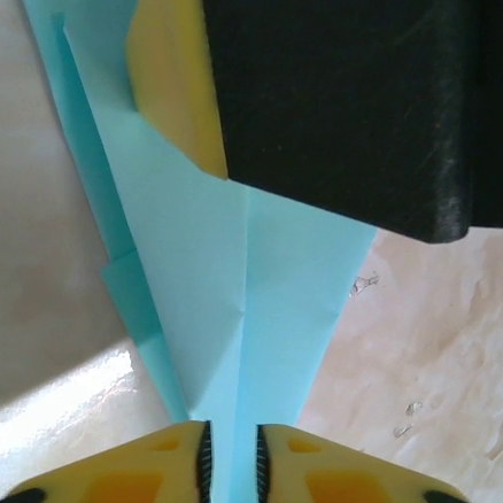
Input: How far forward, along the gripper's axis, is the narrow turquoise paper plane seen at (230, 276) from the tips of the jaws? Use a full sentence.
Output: For the fingertips to be even with the narrow turquoise paper plane seen at (230, 276), the arm must advance 43 millimetres.
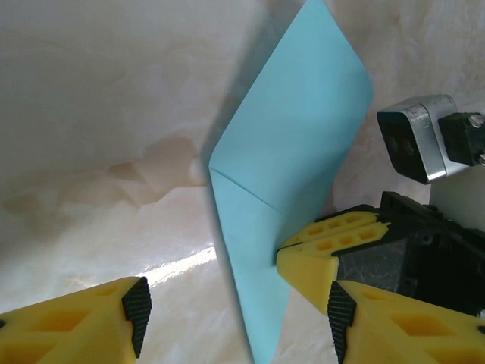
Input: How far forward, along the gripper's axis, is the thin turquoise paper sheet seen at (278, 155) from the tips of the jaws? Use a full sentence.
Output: For the fingertips to be even with the thin turquoise paper sheet seen at (278, 155), the arm must advance 89 millimetres.
